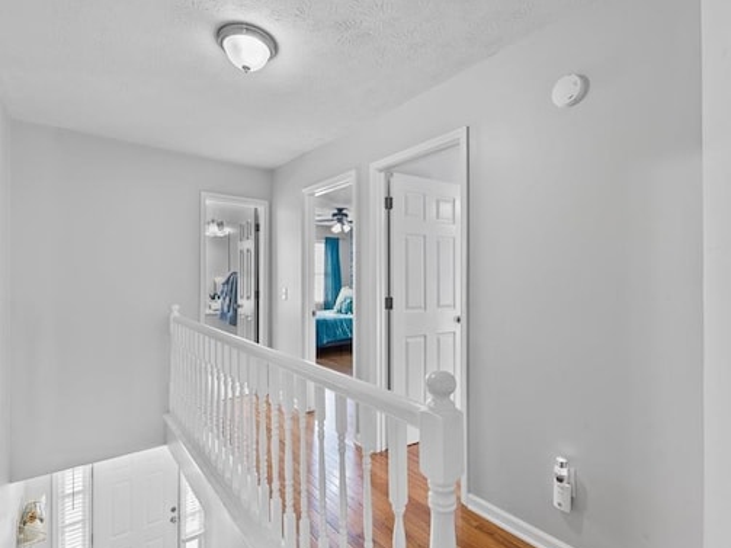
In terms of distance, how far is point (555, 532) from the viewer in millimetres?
1744

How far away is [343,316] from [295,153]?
11.7 ft

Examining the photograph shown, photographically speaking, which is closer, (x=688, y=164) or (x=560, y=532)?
(x=688, y=164)

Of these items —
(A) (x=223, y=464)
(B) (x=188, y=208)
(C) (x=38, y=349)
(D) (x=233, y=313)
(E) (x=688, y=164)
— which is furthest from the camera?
(D) (x=233, y=313)

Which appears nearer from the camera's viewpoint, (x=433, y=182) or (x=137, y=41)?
(x=137, y=41)

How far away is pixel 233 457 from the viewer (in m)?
2.21

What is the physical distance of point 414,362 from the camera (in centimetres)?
295

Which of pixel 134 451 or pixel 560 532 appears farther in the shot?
pixel 134 451

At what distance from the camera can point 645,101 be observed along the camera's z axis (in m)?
1.45

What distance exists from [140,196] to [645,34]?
3527mm

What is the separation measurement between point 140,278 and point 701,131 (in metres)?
3.69

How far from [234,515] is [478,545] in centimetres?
120

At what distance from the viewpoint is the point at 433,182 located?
3072 mm

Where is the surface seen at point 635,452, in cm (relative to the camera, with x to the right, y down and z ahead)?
(101, 66, 150)

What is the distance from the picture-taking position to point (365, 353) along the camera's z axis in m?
2.91

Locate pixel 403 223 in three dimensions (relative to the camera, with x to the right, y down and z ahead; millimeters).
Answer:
(274, -371, 2876)

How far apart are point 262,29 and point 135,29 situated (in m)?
0.58

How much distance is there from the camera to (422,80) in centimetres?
228

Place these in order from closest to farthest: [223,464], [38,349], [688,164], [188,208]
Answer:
1. [688,164]
2. [223,464]
3. [38,349]
4. [188,208]

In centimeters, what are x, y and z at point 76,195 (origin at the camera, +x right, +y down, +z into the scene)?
(-223, -61, 311)

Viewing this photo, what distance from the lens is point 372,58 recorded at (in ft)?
6.76

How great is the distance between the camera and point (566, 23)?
1695 millimetres

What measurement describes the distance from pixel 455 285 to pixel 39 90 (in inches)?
121
